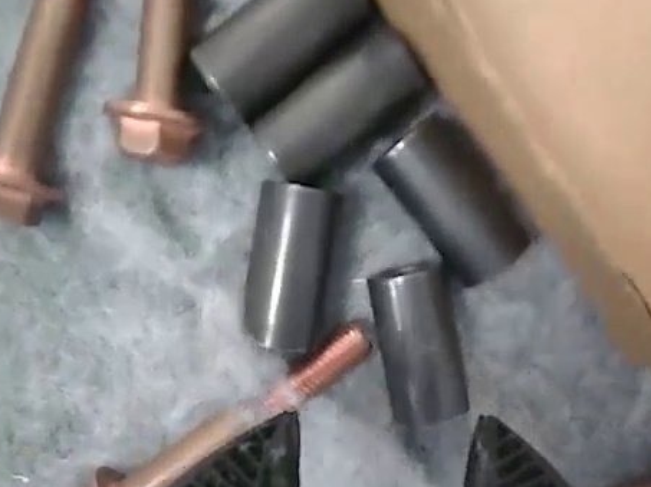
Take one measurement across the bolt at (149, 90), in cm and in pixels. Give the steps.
Real span ≈ 3.0 cm
Edge pixels: (143, 15), (156, 161)
Span in the image = sqrt((156 - 143)^2 + (161 - 15)^2) = 147 px
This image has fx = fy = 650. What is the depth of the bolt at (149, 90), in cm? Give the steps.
Depth = focal length * real span / span in the image = 650 * 3.0 / 147 = 13.3 cm
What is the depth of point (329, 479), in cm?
16.0
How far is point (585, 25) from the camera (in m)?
0.147
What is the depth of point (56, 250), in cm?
14.7
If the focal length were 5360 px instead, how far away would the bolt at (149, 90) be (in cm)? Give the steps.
Depth = focal length * real span / span in the image = 5360 * 3.0 / 147 = 109.4 cm
